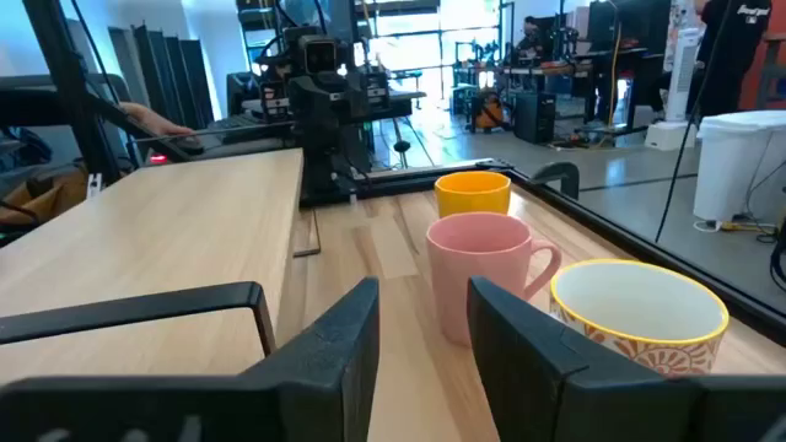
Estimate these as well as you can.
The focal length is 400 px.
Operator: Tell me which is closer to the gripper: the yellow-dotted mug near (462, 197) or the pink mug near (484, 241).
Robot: the pink mug
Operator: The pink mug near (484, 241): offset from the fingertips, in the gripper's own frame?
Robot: 83 mm right, 93 mm down, 258 mm forward
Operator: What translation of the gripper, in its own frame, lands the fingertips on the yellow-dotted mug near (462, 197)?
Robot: 72 mm right, 70 mm down, 329 mm forward
